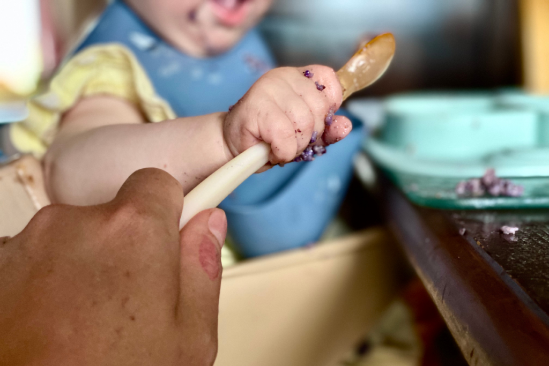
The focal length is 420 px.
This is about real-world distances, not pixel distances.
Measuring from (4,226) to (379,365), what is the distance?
1.32ft

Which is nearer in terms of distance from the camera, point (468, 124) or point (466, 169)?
point (466, 169)

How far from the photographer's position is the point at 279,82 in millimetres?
228

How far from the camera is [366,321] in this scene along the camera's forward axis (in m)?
0.46

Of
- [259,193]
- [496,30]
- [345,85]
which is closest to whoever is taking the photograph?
[345,85]

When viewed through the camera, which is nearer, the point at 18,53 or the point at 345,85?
the point at 345,85

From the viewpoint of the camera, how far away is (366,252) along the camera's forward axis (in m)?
0.44

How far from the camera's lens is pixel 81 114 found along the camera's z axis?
375mm

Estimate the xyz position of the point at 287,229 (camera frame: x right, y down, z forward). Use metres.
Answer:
(0.01, 0.04, 0.41)

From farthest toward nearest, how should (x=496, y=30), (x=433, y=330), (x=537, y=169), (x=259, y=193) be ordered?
(x=496, y=30) → (x=433, y=330) → (x=259, y=193) → (x=537, y=169)

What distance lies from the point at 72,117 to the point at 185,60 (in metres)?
0.14

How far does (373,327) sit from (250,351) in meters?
0.23

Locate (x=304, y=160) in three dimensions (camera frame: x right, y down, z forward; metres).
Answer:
(0.02, -0.01, 0.24)

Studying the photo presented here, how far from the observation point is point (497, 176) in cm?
34

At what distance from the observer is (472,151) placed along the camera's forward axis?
0.46 m

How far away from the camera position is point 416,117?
0.48m

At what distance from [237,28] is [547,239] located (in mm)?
367

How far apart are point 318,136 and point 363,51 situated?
2.3 inches

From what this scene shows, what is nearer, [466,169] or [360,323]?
[466,169]

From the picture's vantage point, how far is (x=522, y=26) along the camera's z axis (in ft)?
2.58

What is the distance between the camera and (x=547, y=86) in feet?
2.54

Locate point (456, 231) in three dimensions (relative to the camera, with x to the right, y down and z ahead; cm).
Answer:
(12, 3, 27)

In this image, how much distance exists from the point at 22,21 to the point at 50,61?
0.11m
